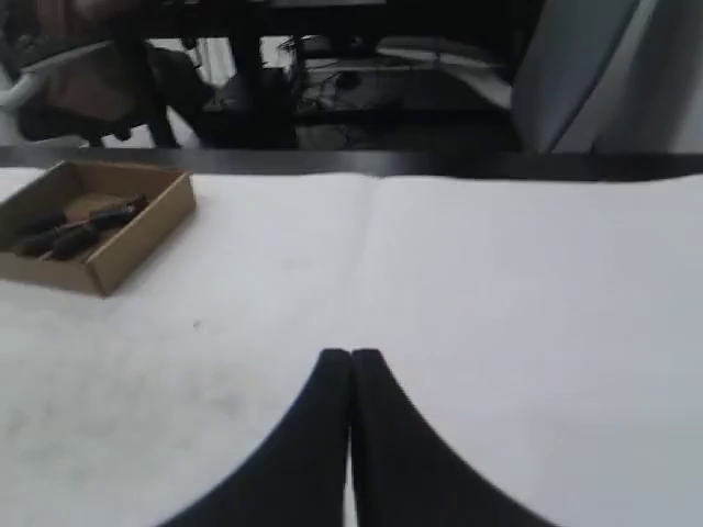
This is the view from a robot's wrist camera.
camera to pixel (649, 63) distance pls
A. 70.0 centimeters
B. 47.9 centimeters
A
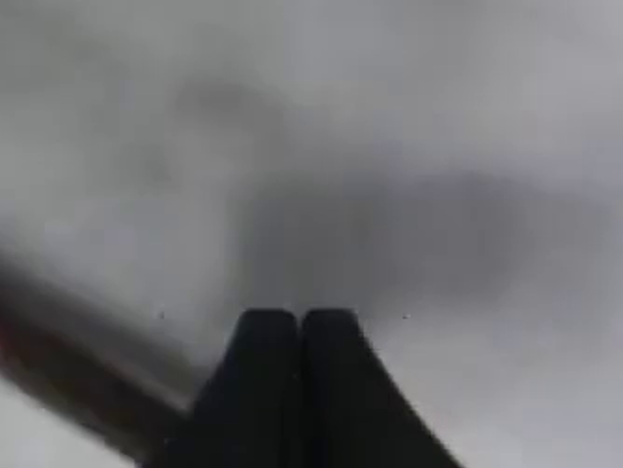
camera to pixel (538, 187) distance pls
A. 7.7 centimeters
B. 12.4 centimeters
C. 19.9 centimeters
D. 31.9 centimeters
B
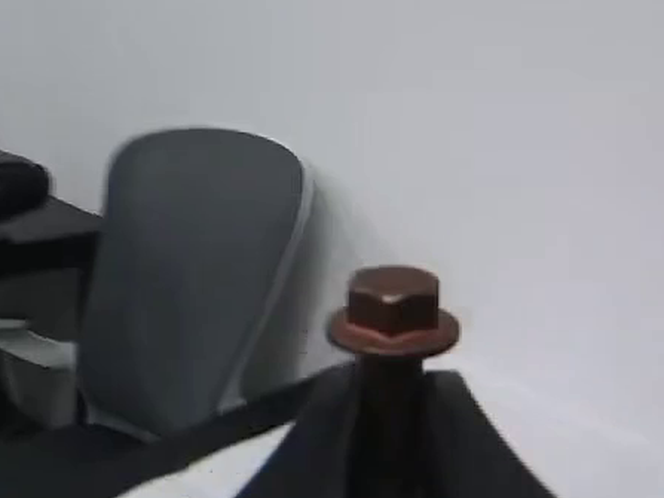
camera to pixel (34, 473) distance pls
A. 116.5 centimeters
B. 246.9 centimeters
A
